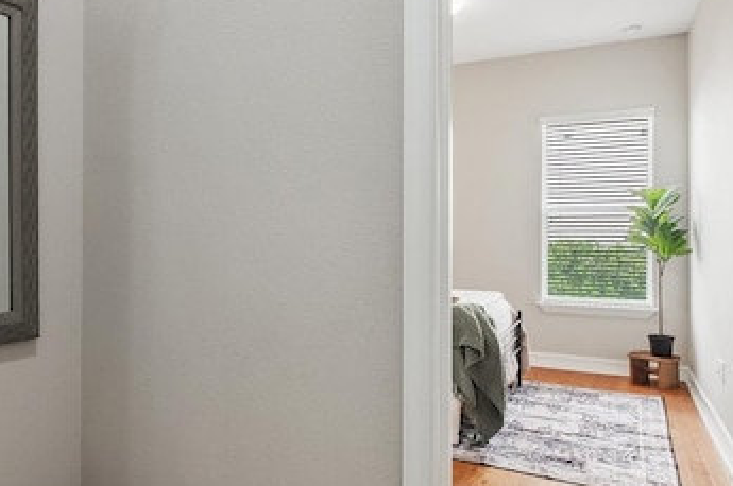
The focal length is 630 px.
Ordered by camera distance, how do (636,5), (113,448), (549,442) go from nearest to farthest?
(113,448) < (549,442) < (636,5)

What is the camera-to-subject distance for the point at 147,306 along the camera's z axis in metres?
1.34

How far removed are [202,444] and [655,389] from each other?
4.53 metres

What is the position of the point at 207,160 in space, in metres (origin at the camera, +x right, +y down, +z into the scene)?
(-0.34, -0.17, 1.28)

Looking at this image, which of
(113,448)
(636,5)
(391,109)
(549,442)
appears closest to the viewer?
(391,109)

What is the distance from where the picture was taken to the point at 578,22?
489cm

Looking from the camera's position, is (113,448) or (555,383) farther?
(555,383)

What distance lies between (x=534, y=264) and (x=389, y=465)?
4825mm

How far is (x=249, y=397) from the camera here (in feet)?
4.12

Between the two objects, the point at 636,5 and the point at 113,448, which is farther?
the point at 636,5

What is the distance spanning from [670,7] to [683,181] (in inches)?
54.4

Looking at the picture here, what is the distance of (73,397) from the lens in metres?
1.39

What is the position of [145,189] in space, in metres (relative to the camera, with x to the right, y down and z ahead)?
(-0.50, -0.12, 1.34)

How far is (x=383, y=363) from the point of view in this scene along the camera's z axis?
115 cm

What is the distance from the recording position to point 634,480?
3.22 meters

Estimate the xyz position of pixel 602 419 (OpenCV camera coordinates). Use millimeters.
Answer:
(1425, 1096, 4194)

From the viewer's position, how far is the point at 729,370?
143 inches

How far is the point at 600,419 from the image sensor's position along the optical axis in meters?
4.19

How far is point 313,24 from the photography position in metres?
1.19

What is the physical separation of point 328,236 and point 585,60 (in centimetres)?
501

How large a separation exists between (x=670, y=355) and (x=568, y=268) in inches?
40.0

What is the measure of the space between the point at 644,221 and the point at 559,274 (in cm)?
88

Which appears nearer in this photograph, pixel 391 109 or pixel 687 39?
pixel 391 109
